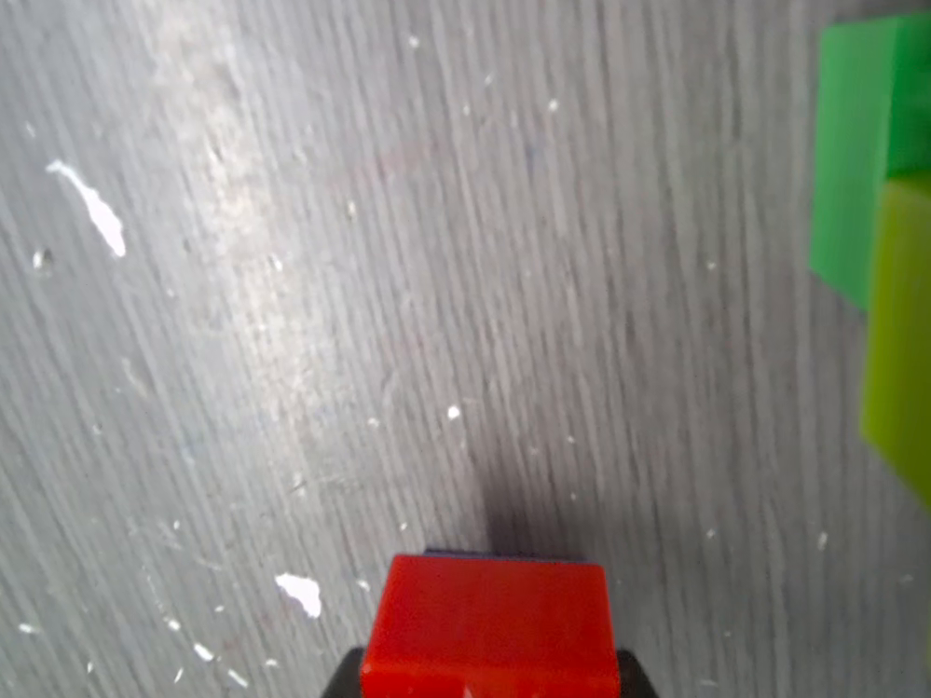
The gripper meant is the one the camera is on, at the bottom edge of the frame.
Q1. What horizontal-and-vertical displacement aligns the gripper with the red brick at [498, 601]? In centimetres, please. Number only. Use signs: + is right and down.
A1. (-0.3, -1.6)

